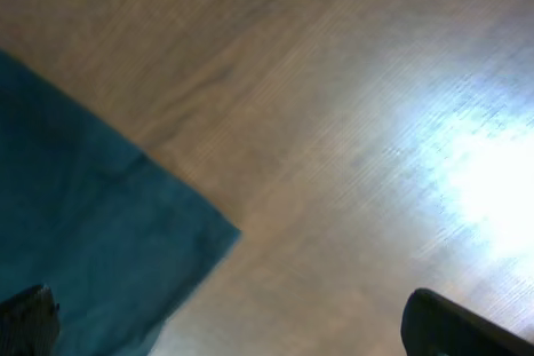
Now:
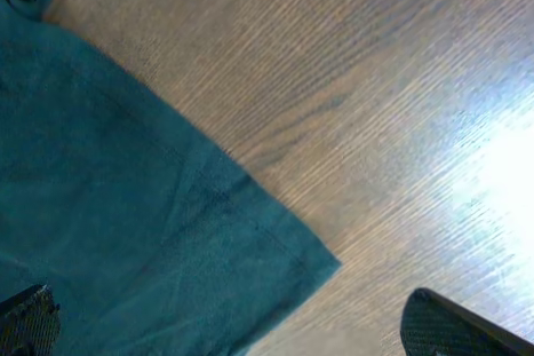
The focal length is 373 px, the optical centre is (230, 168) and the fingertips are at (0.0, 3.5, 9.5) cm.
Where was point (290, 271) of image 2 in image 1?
[194, 246]
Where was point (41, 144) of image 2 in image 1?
out of view
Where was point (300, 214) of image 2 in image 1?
[197, 188]
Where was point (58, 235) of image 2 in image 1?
out of view
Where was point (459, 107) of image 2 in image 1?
[336, 74]
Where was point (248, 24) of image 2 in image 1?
out of view
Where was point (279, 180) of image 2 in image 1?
[174, 156]
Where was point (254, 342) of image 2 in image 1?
[165, 321]
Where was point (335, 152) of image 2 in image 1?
[226, 124]
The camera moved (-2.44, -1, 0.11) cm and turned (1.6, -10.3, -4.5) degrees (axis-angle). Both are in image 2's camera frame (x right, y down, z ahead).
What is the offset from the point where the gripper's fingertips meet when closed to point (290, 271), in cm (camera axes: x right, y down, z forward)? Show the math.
Match in image 1: (194, 246)
Lens distortion: small
With the camera's turn undone = (194, 246) rotated by (-1.6, 10.3, 4.5) degrees = (255, 256)
Shift in x = 255 − 290 = -35 px
Pixels from centre = 255 − 230 = 25 px
Depth = (focal length × move right − pixels from centre × move ahead) / shift = (373 × (-2.44) − 25 × 0.11) / (-35) = (-910.12 − 2.75) / (-35) = -912.87 / (-35) = 26.1 cm
Right of the camera = (x − centre x) × depth / focal length = (290 − 230) × 26.1 / 373 = 4.2 cm
Down from the camera = (y − centre y) × depth / focal length = (271 − 168) × 26.1 / 373 = 7.2 cm
Offset = (right, down, depth) − fingertips = (4.2, 7.2, 26.1) − (0.0, 3.5, 9.5) = (4.2, 3.7, 16.6) cm
Between the fingers? no
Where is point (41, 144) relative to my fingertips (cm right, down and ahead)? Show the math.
Match in image 1: out of view, so can't triangulate
Estimated depth ≈ 27.7 cm
Right of the camera = (x − centre x) × depth / focal length = (41 − 230) × 27.7 / 373 = -14.0 cm
Down from the camera = (y − centre y) × depth / focal length = (144 − 168) × 27.7 / 373 = -1.8 cm
Offset = (right, down, depth) − fingertips = (-14.0, -1.8, 27.7) − (0.0, 3.5, 9.5) = (-14.0, -5.3, 18.2) cm
Between the fingers? no
